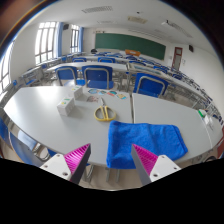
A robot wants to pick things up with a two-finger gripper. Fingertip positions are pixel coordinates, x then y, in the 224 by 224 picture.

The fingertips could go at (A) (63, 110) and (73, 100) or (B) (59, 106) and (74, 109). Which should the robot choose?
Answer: B

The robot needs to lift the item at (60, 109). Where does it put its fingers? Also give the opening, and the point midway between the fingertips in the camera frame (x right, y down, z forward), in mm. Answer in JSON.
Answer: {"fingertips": [[57, 109], [71, 112]], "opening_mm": 74, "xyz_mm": [-196, -3, 315]}

